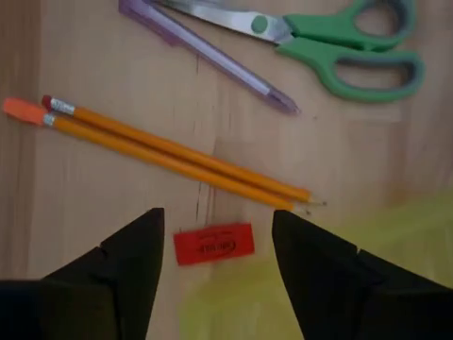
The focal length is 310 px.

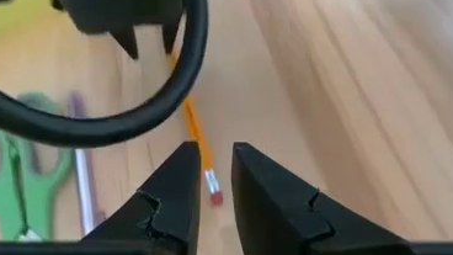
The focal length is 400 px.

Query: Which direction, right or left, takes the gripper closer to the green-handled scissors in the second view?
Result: Left
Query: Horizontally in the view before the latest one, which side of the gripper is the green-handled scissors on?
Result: Right
